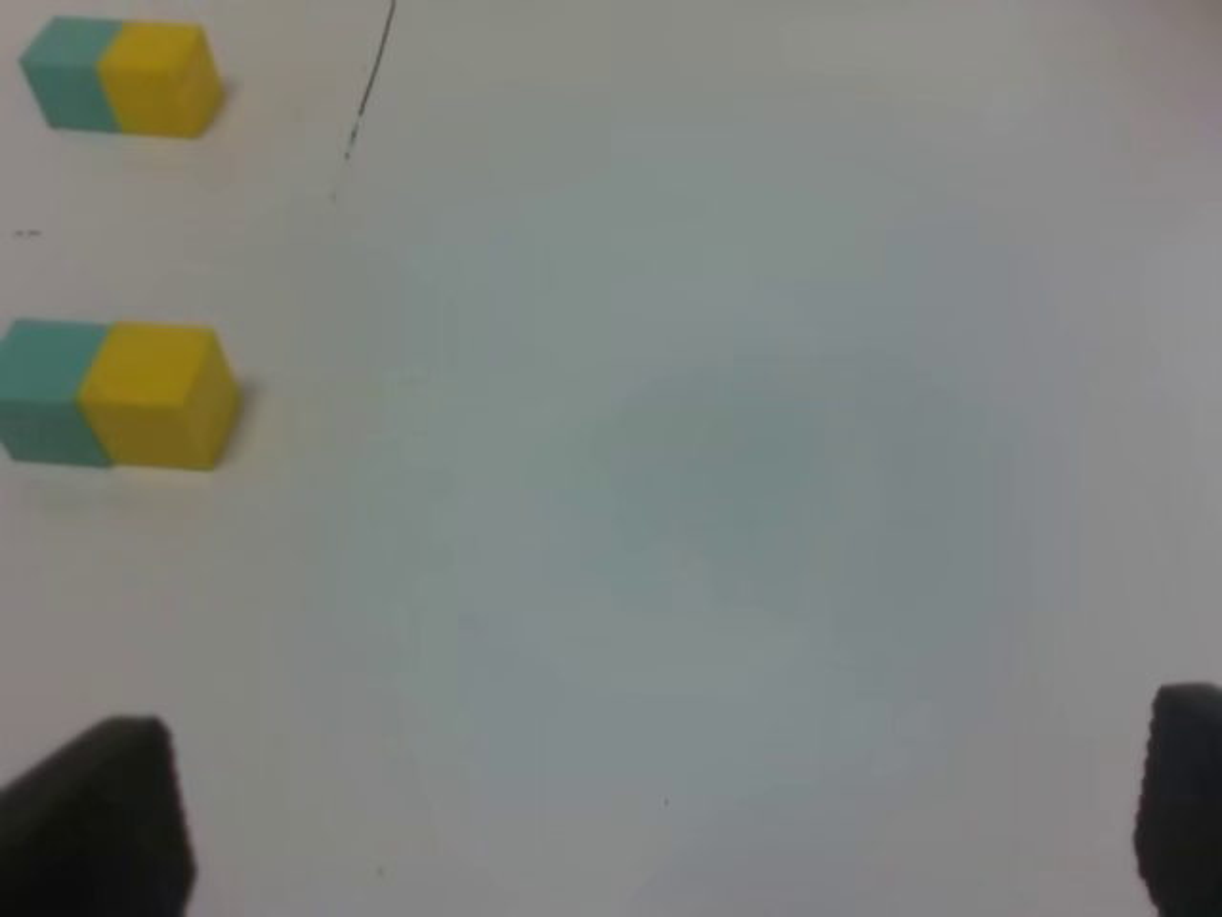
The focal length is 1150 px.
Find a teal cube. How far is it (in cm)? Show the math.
Pixel: (44, 354)
Opposite edges: (55, 321), (55, 463)
Span in the image = 463 - 321 = 142 px
Real span ≈ 5.5 cm
Depth = focal length * real span / span in the image = 1150 * 5.5 / 142 = 44.5 cm
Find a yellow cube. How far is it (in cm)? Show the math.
Pixel: (159, 396)
Opposite edges: (81, 389), (239, 401)
Span in the image = sqrt((239 - 81)^2 + (401 - 389)^2) = 158 px
Real span ≈ 6.1 cm
Depth = focal length * real span / span in the image = 1150 * 6.1 / 158 = 44.4 cm
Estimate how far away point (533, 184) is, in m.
0.567
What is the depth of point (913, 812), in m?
0.358
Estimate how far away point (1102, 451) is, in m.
0.446
